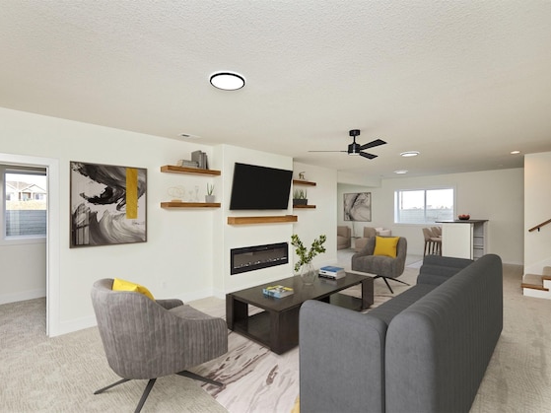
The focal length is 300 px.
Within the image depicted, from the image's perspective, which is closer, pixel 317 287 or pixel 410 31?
pixel 410 31

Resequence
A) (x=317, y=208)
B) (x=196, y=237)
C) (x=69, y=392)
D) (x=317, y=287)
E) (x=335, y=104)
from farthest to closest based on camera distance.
(x=317, y=208) → (x=196, y=237) → (x=317, y=287) → (x=335, y=104) → (x=69, y=392)

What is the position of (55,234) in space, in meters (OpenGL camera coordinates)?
(-2.45, -0.31, -3.21)

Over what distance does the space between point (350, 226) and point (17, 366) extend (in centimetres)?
934

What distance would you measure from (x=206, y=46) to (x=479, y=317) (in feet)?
8.63

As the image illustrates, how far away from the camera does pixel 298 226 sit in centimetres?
626

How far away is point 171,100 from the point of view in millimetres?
2681

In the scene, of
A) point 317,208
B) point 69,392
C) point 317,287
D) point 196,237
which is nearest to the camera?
point 69,392

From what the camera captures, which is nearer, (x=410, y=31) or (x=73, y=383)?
(x=410, y=31)

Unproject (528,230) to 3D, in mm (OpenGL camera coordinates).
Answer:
(4391, -411, -5273)

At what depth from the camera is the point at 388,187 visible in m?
9.57

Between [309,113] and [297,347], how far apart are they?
7.85 ft

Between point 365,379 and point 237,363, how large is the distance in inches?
58.0

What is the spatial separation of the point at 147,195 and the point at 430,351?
365cm

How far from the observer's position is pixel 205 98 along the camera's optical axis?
2641mm

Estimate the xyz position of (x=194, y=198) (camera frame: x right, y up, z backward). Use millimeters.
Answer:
(-1244, 121, -4485)

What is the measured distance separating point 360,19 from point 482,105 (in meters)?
2.07

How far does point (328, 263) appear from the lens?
6994 millimetres

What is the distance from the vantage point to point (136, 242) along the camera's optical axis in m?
3.83

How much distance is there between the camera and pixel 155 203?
13.3ft

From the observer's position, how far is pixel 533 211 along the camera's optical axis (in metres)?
5.24

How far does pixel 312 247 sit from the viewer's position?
3760 mm
